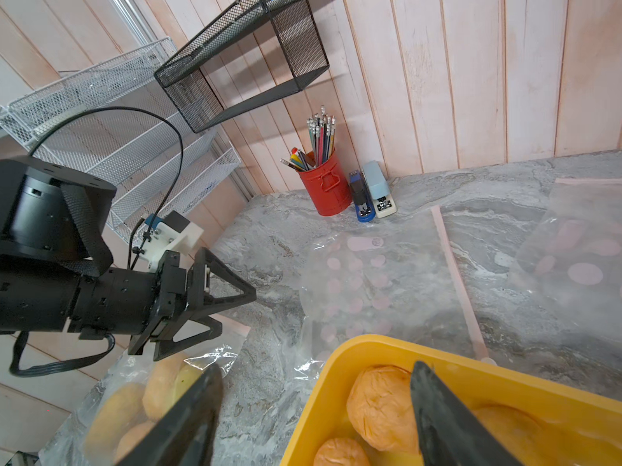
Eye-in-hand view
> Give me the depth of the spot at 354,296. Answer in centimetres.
41.3 cm.
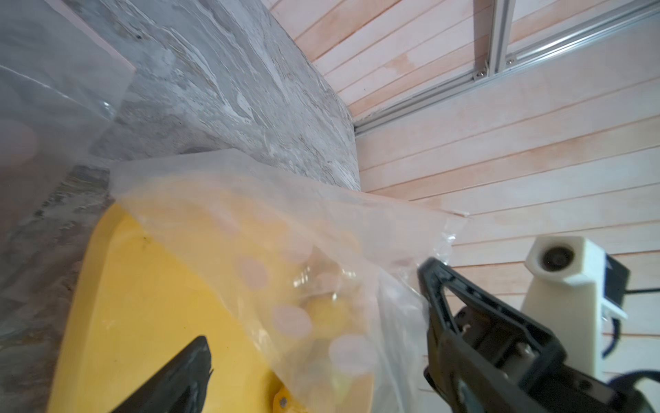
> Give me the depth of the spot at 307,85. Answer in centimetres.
48.2 cm.
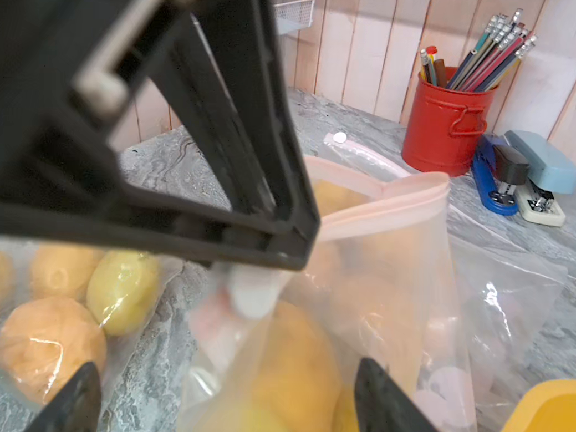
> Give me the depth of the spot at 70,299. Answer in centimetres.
29.6 cm.
